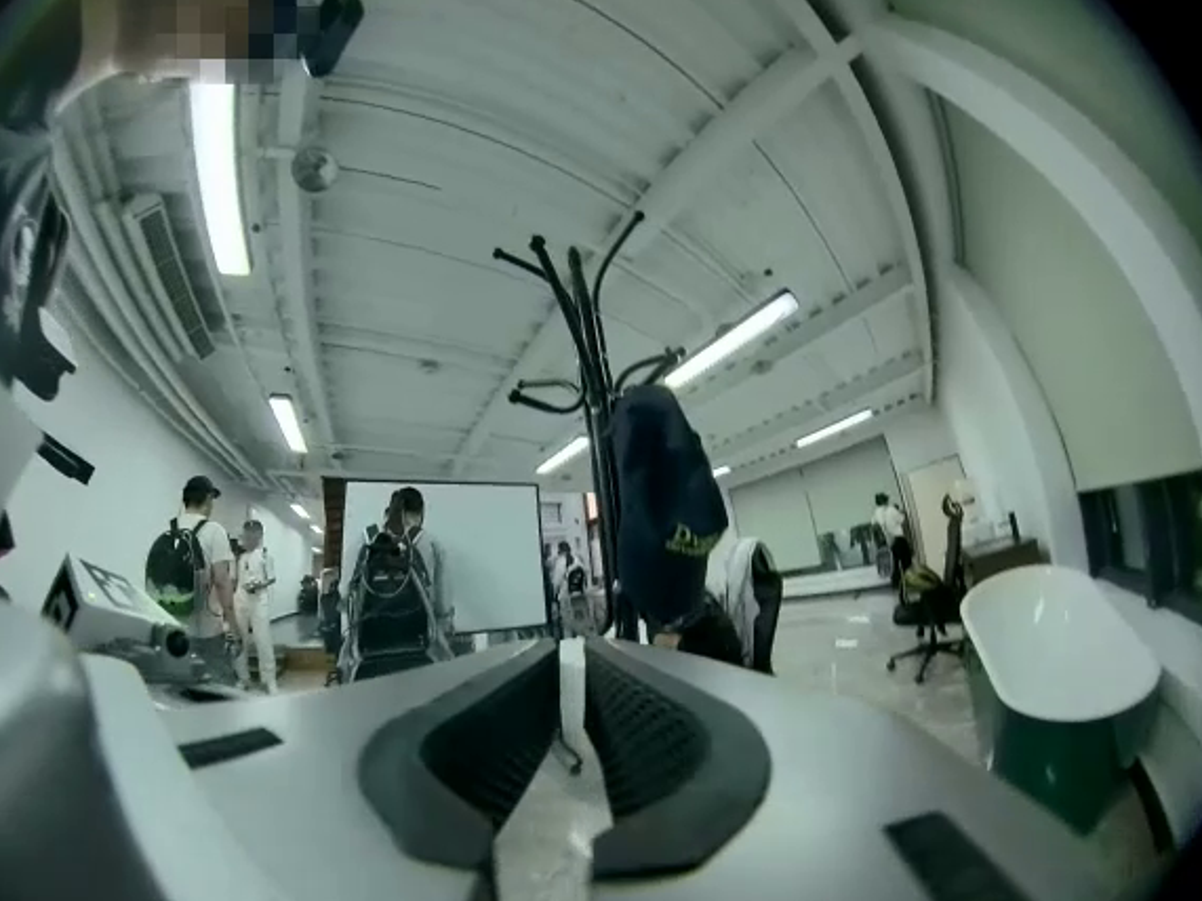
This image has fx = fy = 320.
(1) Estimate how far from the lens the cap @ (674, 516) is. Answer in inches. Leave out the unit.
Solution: 13.5
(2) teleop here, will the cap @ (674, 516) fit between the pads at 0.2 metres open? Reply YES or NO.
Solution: YES
